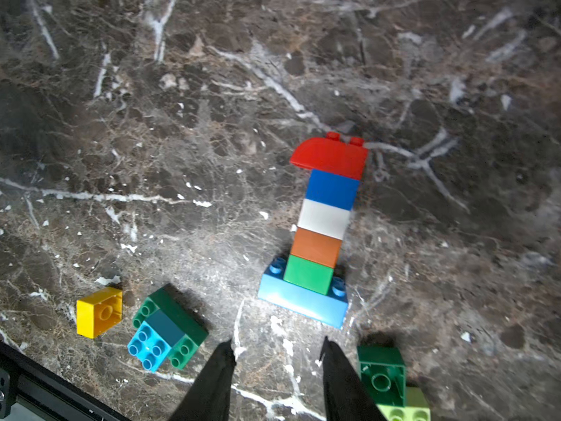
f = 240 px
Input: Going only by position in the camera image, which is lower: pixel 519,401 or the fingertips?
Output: pixel 519,401
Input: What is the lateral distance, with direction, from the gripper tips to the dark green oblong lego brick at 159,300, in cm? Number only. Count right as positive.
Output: -10.9
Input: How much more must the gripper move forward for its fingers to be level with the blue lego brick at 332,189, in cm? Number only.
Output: 8.5
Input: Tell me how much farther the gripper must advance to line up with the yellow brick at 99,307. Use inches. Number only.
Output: 3.9
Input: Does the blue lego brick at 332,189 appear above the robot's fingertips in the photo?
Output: yes
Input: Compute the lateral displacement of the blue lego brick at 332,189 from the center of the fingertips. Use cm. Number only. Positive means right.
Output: 3.7
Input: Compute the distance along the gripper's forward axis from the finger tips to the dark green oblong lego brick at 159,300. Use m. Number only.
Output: 0.101
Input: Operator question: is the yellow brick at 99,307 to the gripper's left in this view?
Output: yes
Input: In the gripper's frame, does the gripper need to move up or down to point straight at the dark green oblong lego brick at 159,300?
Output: down
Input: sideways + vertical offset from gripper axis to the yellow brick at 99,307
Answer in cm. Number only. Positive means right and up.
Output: -16.6, -8.2
